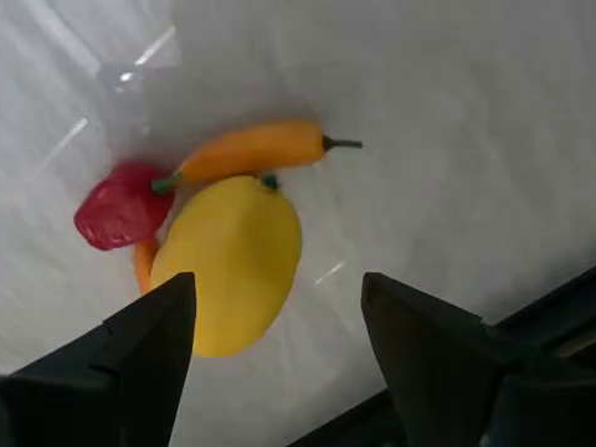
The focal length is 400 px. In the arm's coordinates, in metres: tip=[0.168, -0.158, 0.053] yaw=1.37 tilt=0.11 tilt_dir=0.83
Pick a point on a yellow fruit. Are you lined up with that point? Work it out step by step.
Yellow fruit: pixel (222, 260)
Where the gripper would land: (270, 258)
Gap right in the image ≈ -0.016 m
Gap up in the image ≈ 0.002 m
Image right, in the arm's axes = (cos(yaw), sin(yaw)) = (cos(1.37), sin(1.37)) = (0.199, 0.980)
Image up, in the arm's axes = (-sin(yaw), cos(yaw)) = (-0.980, 0.199)
Move = gap right · image right + gap up · image up = -0.016 · (0.199, 0.980) + 0.002 · (-0.980, 0.199) = (-0.005, -0.015) m
New position = tip + move = (0.168, -0.158) + (-0.005, -0.015) = (0.163, -0.173) m
Length of the move = √((-0.005)² + (-0.015)²) = 0.016 m
Lined up (within 0.02 m)? 0.016 < 0.02, so yes
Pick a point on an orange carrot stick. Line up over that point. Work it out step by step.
Orange carrot stick: pixel (255, 147)
Where the gripper would land: (270, 258)
Gap right in the image ≈ -0.002 m
Gap up in the image ≈ 0.031 m
Image right, in the arm's axes = (cos(yaw), sin(yaw)) = (cos(1.37), sin(1.37)) = (0.199, 0.980)
Image up, in the arm's axes = (-sin(yaw), cos(yaw)) = (-0.980, 0.199)
Move = gap right · image right + gap up · image up = -0.002 · (0.199, 0.980) + 0.031 · (-0.980, 0.199) = (-0.031, 0.004) m
New position = tip + move = (0.168, -0.158) + (-0.031, 0.004) = (0.137, -0.154) m
Length of the move = √((-0.031)² + 0.004²) = 0.031 m
Already lined up (within 0.02 m)? 0.031 ≥ 0.02, so no
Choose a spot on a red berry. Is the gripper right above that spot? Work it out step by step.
Red berry: pixel (121, 204)
Where the gripper would land: (270, 258)
Gap right in the image ≈ -0.049 m
Gap up in the image ≈ 0.015 m
Image right, in the arm's axes = (cos(yaw), sin(yaw)) = (cos(1.37), sin(1.37)) = (0.199, 0.980)
Image up, in the arm's axes = (-sin(yaw), cos(yaw)) = (-0.980, 0.199)
Move = gap right · image right + gap up · image up = -0.049 · (0.199, 0.980) + 0.015 · (-0.980, 0.199) = (-0.024, -0.045) m
New position = tip + move = (0.168, -0.158) + (-0.024, -0.045) = (0.144, -0.203) m
Length of the move = √((-0.024)² + (-0.045)²) = 0.051 m
Lined up (within 0.02 m)? 0.051 ≥ 0.02, so no
